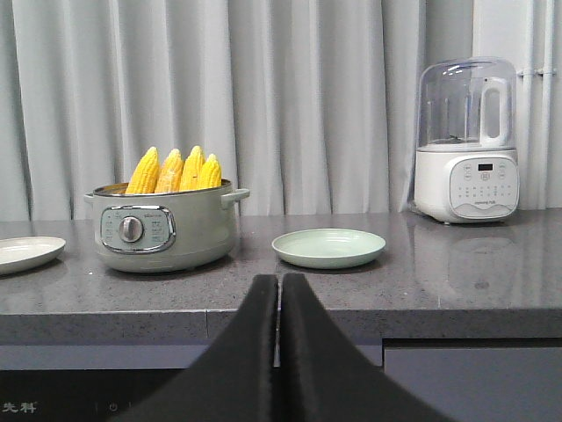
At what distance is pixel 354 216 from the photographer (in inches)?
44.43

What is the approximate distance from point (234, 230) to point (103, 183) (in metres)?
0.600

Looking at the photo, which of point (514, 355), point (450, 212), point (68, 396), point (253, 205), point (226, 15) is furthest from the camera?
point (253, 205)

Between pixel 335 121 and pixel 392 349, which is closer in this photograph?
pixel 392 349

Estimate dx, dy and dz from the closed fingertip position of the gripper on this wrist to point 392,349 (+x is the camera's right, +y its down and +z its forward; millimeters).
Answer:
(144, 167, 453)

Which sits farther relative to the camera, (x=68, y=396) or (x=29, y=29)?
(x=29, y=29)

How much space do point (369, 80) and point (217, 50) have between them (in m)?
0.395

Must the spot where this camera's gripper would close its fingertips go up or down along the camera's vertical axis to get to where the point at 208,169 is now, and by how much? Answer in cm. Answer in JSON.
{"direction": "up", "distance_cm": 8.2}

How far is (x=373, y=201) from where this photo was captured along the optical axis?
1.171 m

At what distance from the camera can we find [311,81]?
1.130 m

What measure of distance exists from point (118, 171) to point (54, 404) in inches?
28.22

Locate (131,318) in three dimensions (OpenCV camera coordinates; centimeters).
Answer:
(-19.4, 15.7, 57.2)

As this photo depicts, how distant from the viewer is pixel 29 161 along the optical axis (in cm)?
121.4

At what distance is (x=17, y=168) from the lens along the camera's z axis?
4.006 ft

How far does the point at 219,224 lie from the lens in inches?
28.66

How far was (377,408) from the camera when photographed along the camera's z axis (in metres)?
0.062

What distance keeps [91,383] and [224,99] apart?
0.747m

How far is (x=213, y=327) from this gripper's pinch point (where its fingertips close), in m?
0.476

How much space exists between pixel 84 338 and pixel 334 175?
759 mm

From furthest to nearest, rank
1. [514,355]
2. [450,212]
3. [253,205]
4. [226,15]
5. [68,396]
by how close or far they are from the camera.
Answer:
[253,205]
[226,15]
[450,212]
[68,396]
[514,355]

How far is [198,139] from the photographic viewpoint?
3.885 feet

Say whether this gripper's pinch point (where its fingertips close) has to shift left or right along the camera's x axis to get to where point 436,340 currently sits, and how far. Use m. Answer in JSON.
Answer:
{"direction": "right", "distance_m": 0.201}

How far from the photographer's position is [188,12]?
1.131 metres

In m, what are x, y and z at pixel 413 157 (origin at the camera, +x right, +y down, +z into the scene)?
(0.342, -0.103, 1.136)

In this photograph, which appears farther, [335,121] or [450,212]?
[335,121]

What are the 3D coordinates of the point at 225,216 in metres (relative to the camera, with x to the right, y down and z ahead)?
(-0.094, 0.033, 0.742)

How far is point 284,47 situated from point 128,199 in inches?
25.59
